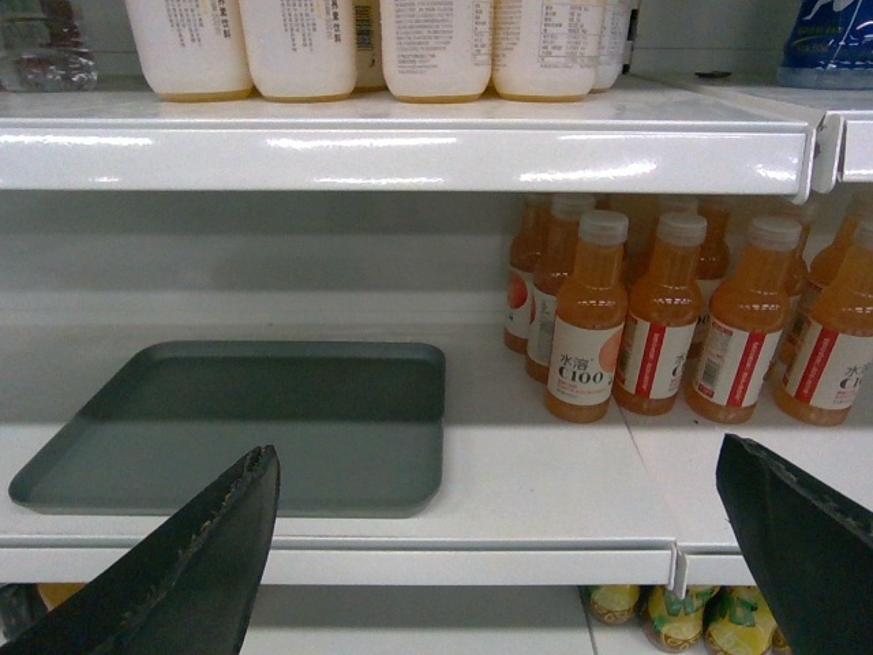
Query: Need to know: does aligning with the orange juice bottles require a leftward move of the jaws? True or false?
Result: False
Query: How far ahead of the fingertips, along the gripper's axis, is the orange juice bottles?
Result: 34.0 cm
